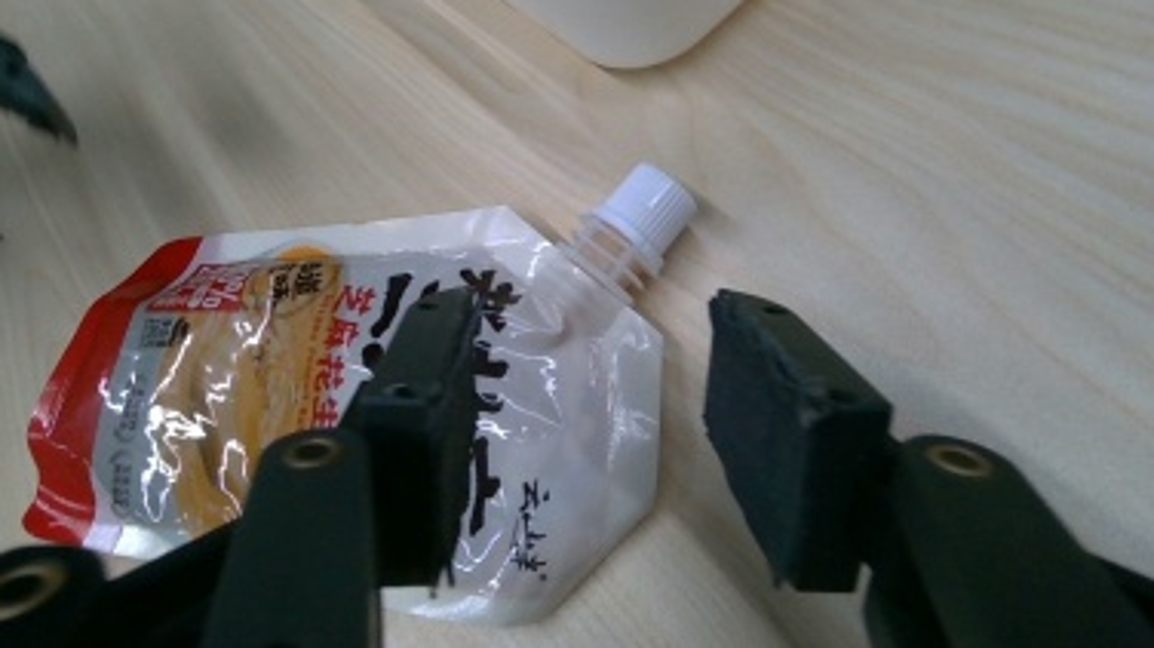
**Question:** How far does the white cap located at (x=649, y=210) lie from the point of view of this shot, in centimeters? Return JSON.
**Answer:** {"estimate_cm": 14.2}

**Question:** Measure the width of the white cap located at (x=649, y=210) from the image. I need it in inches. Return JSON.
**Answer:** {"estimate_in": 0.6}

